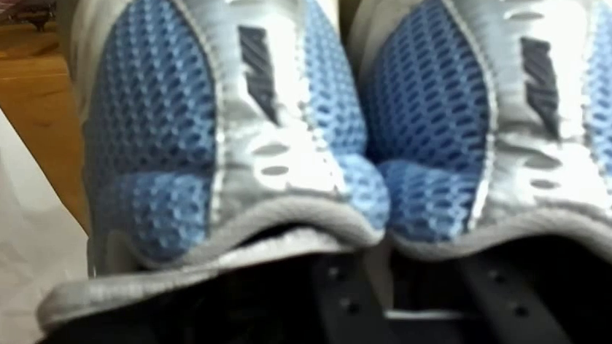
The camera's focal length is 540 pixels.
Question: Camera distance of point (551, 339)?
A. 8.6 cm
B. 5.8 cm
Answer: A. 8.6 cm

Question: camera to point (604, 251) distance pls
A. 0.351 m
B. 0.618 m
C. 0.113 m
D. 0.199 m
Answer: C. 0.113 m

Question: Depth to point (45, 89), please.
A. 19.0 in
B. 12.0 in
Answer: A. 19.0 in

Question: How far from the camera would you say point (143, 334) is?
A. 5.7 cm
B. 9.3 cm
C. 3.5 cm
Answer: B. 9.3 cm

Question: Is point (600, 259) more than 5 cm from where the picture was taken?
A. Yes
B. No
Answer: A. Yes

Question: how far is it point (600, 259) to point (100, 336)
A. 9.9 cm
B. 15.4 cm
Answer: A. 9.9 cm

